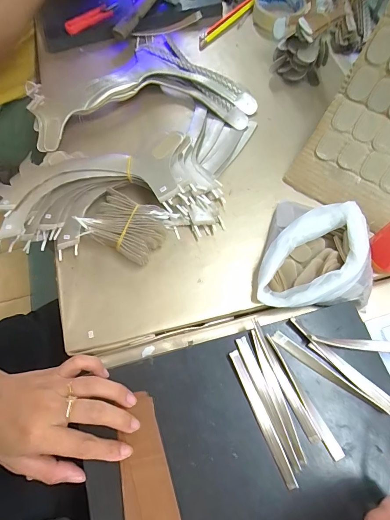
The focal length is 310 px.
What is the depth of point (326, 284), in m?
0.32
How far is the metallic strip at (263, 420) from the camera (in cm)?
29.3
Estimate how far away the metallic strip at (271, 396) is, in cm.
29.7
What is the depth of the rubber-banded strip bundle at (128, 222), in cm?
37.5
